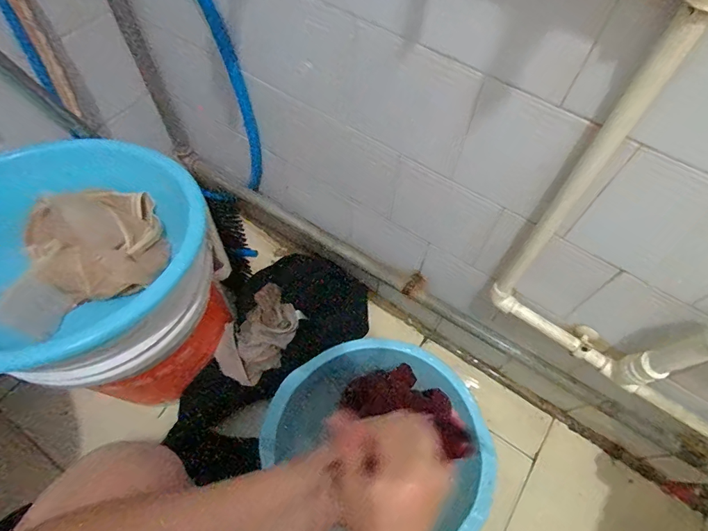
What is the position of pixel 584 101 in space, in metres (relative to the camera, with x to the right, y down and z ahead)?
(0.200, -0.142, 0.348)

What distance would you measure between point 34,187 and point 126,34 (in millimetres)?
282

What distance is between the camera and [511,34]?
1.157 feet

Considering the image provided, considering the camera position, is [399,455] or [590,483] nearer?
[399,455]

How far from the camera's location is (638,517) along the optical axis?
2.397 feet

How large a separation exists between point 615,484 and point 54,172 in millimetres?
1091

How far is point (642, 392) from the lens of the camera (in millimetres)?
536

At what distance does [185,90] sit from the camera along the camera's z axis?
0.782 meters

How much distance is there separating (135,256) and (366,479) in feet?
1.523

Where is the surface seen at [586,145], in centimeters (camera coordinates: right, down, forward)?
(21.1, -10.8, 36.4)

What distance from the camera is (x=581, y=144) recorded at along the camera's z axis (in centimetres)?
37.3

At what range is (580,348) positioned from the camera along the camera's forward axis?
0.563 metres

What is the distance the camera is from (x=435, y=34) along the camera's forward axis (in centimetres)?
39.2

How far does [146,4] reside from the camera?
2.133 ft

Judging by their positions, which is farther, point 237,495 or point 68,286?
point 68,286

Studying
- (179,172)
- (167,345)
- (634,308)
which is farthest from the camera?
(179,172)

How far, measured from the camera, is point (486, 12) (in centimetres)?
35.0

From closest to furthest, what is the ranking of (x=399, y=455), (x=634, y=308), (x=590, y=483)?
(x=399, y=455) → (x=634, y=308) → (x=590, y=483)

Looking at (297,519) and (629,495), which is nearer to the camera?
(297,519)

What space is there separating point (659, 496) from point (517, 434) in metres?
0.261

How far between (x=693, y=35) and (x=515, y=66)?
0.454 ft

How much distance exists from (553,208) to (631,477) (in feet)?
2.135

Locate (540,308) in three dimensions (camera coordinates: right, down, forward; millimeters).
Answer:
(280, 64, 604)
